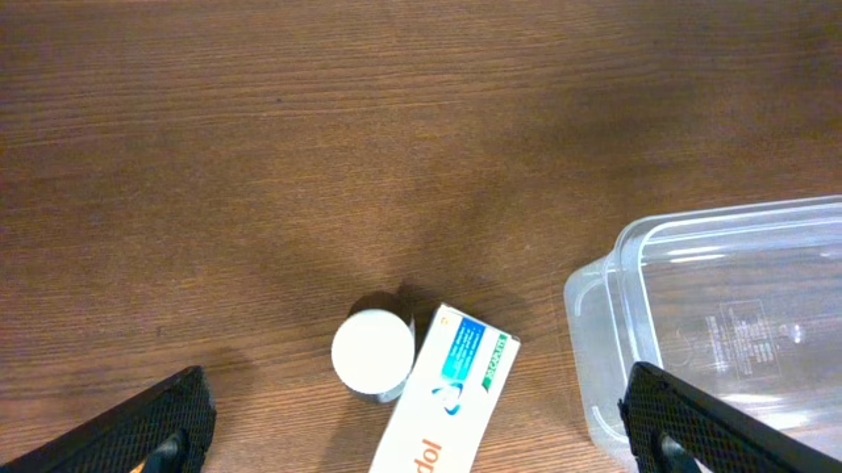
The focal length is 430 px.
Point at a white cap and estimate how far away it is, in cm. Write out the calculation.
Location: (372, 350)
Edges: (372, 309), (372, 393)
Size in pixels = 393 - 309 = 84 px
Physical size ~ 3.0 cm
Distance = focal length * physical size / size in pixels = 430 * 3.0 / 84 = 15.4 cm
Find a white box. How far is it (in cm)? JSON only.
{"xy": [430, 439], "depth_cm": 22.1}
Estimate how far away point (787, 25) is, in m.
0.336
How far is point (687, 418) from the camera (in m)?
0.074
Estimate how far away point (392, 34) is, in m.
0.316
